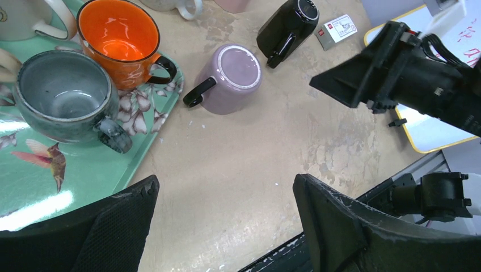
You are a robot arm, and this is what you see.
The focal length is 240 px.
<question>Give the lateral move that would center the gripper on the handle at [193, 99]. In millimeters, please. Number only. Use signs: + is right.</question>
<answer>-66</answer>
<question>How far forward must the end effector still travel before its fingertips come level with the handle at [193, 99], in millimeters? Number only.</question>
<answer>199</answer>
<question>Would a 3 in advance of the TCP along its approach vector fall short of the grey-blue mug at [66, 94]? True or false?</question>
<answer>true</answer>
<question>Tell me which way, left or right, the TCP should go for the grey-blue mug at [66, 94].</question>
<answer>left</answer>
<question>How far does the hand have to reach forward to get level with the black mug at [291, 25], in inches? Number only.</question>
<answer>13.9</answer>
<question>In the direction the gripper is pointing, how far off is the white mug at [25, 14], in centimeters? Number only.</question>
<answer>21.4</answer>
